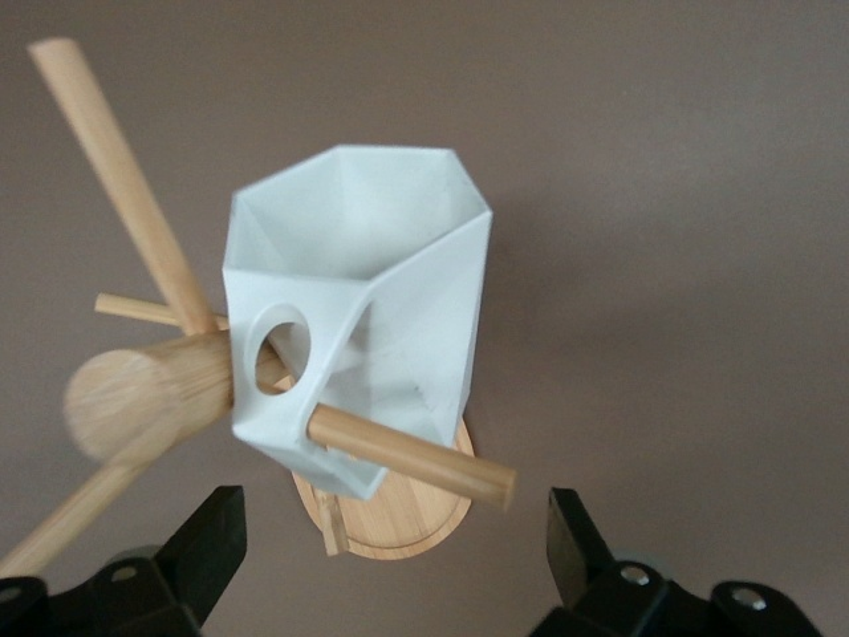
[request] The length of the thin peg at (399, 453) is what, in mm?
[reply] That's around 52 mm.
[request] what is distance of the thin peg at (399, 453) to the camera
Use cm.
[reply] Close to 12.3 cm.
